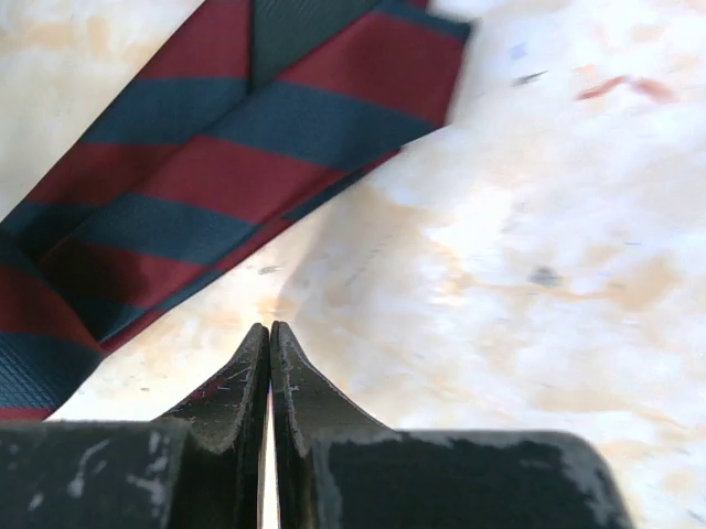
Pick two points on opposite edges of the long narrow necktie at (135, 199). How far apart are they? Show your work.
Real size ≈ 6.2 cm
Opposite edges: (86, 132), (201, 288)
Apparent size = √((201 - 86)² + (288 - 132)²) = 194 px
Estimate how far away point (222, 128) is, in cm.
13.9
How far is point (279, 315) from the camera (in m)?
0.165
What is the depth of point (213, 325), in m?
0.171
